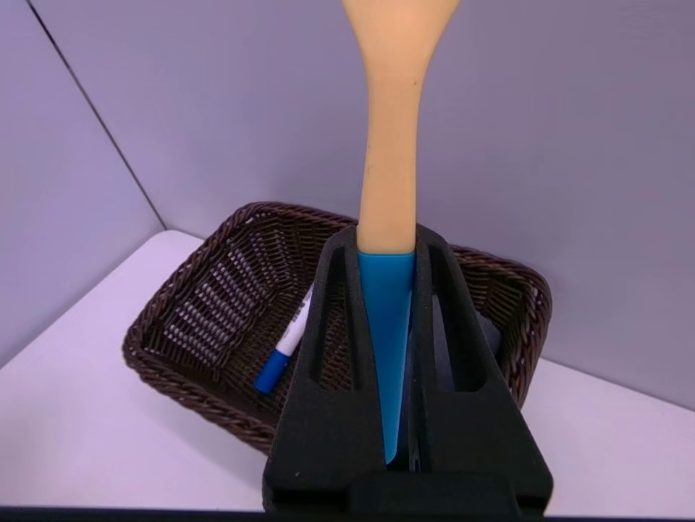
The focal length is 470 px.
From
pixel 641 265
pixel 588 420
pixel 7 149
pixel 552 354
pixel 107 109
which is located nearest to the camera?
pixel 641 265

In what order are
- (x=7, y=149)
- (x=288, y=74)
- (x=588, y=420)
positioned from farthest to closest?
(x=7, y=149) → (x=588, y=420) → (x=288, y=74)

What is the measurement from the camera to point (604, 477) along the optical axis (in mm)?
334

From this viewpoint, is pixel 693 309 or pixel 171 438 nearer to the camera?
pixel 693 309

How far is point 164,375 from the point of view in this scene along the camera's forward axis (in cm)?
33.9

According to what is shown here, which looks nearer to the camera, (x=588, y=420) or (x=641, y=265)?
(x=641, y=265)

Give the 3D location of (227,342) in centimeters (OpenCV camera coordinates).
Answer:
(-11.5, 7.8, 44.7)

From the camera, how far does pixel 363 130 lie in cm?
33.6

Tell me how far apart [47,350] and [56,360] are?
24 mm

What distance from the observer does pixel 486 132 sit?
0.930ft

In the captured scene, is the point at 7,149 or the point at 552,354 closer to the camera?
the point at 552,354

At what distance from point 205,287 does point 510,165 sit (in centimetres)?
27.7

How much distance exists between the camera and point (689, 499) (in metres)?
0.315

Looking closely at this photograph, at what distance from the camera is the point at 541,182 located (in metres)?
0.287

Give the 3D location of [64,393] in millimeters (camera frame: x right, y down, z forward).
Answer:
(-288, 135, 470)

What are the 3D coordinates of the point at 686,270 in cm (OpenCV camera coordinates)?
(19.9, 0.5, 27.6)

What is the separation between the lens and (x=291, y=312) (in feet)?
1.559

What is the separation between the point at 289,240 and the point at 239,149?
0.316 ft

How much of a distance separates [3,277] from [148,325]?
0.824 feet

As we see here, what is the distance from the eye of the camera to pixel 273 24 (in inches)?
12.26

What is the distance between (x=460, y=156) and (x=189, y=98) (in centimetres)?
25.8

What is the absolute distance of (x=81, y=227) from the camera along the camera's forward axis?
0.561 m

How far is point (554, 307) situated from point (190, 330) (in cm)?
30.4
